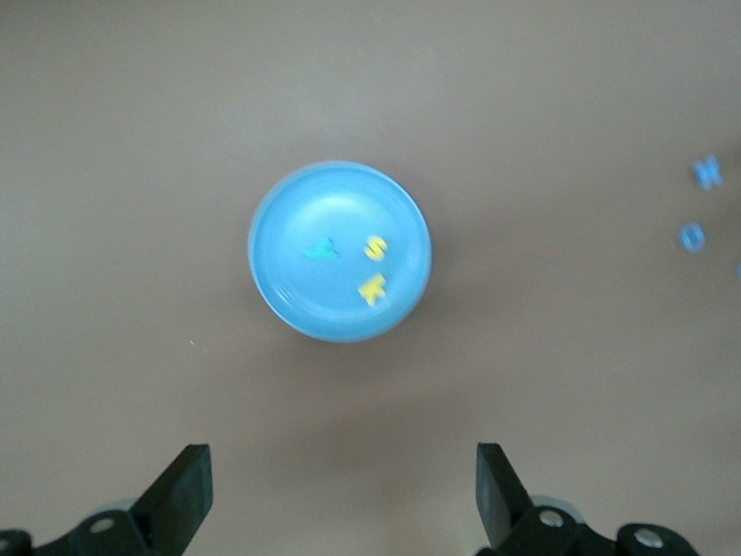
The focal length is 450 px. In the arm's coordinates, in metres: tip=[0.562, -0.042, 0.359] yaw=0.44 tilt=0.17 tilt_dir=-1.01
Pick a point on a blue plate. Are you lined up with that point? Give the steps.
Blue plate: pixel (340, 248)
Spot straight below the gripper: (357, 256)
Error right in the image ~ -0.019 m
Error up in the image ~ 0.010 m
Image right, in the arm's axes = (cos(yaw), sin(yaw)) = (cos(0.44), sin(0.44)) = (0.905, 0.426)
Image up, in the arm's axes = (-sin(yaw), cos(yaw)) = (-0.426, 0.905)
Move = error right * image right + error up * image up = -0.019 * (0.905, 0.426) + 0.010 * (-0.426, 0.905) = (-0.021, 0.001) m
New position = tip + move = (0.562, -0.042) + (-0.021, 0.001) = (0.541, -0.041) m
Distance to move = sqrt((-0.021)**2 + 0.001**2) = 0.021 m
Lined up (within 0.02 m)? 0.021 >= 0.02, so no
